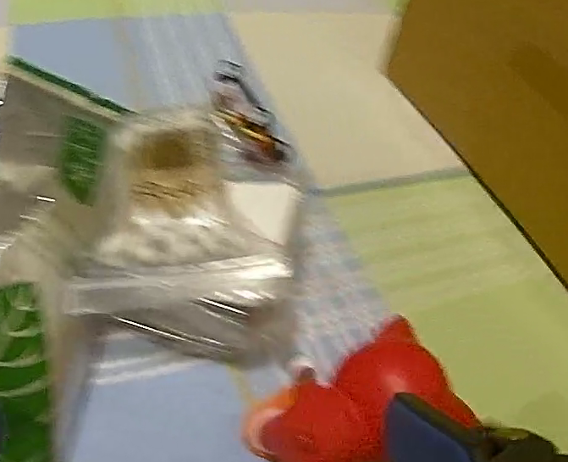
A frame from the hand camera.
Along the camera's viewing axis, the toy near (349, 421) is 193 millimeters out.
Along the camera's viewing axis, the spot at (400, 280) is 293 millimeters out.
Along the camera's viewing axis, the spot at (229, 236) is 221 millimeters out.
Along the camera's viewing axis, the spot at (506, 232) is 337 millimeters out.
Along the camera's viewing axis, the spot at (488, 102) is 337 millimeters out.
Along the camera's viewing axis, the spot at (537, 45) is 296 millimeters out.
